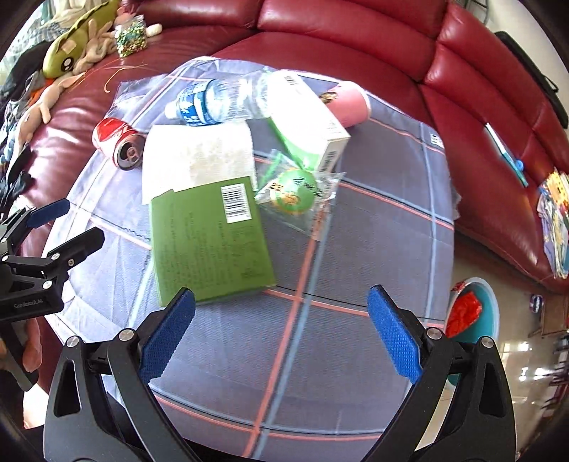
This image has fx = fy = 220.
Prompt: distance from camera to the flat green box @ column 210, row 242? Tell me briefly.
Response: Looks like 16.2 centimetres.

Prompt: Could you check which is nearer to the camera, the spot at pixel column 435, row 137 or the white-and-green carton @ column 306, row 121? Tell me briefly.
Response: The nearer one is the white-and-green carton @ column 306, row 121.

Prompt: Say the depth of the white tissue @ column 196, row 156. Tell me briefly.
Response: 22.2 centimetres, roughly.

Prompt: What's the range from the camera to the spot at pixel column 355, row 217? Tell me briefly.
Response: 25.4 centimetres.

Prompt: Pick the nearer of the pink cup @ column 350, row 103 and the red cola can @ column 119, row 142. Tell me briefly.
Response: The red cola can is nearer the lens.

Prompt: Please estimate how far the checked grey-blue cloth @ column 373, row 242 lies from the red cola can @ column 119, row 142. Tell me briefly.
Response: They're about 33.9 centimetres apart.

